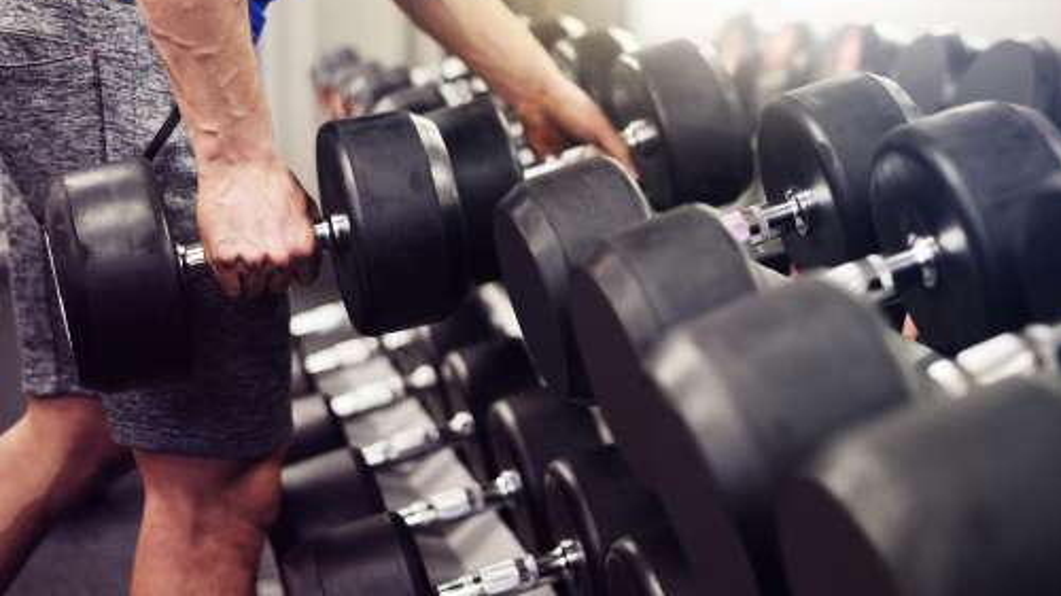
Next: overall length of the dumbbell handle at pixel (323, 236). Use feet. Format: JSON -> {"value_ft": 0.4}
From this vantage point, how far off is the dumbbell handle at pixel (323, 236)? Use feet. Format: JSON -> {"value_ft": 4.8}
